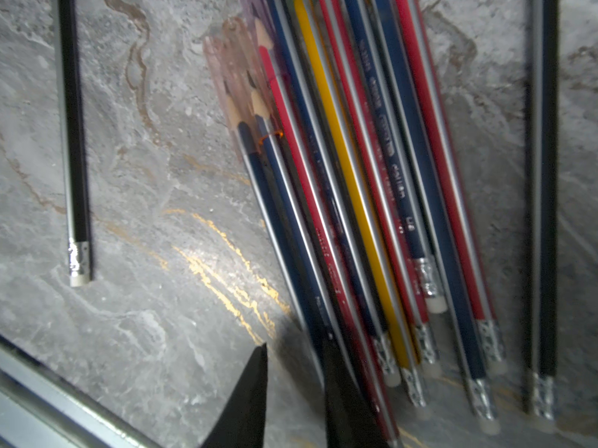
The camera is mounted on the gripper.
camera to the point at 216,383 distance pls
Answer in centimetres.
About 11.3 centimetres.
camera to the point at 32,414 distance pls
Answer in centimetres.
About 12.7 centimetres.
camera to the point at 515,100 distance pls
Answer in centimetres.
About 9.3 centimetres.
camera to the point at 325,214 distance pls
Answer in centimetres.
About 9.9 centimetres.
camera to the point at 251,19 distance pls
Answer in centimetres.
About 10.6 centimetres.
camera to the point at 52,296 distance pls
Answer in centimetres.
About 12.5 centimetres.
